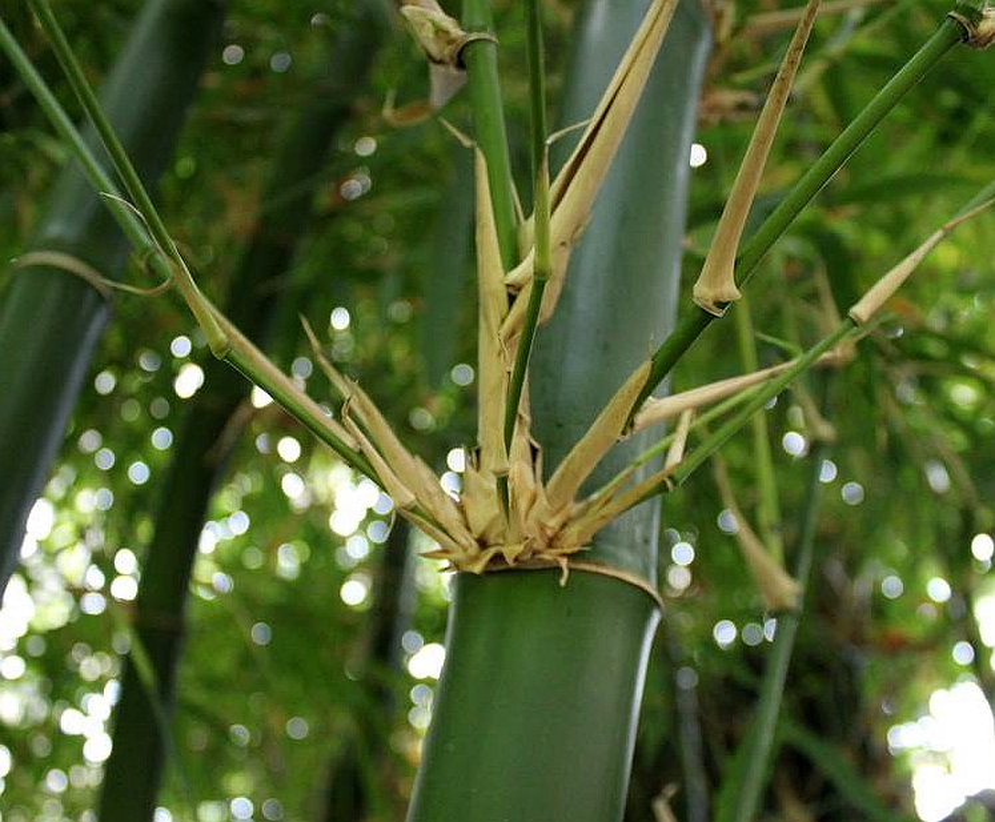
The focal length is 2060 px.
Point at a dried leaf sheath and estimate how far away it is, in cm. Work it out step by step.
Location: (490, 332)
Edge pixels: (477, 148), (496, 473)
Apparent span = sqrt((496 - 477)**2 + (473 - 148)**2) = 326 px
Actual span ~ 12.0 cm
Depth = focal length * actual span / apparent span = 2060 * 12.0 / 326 = 75.8 cm
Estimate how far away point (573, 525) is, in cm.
76.6
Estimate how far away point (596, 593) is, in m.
0.778
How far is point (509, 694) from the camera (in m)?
0.750
